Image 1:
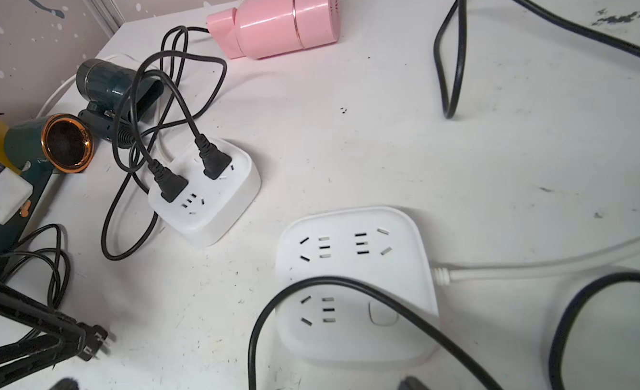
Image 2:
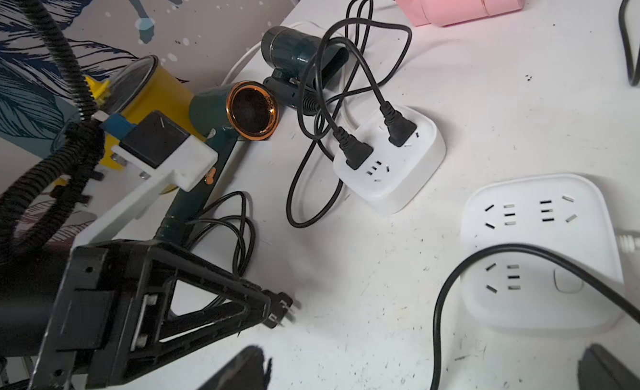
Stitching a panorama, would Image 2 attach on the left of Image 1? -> Yes.
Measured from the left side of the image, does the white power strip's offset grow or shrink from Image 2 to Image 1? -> Shrink.
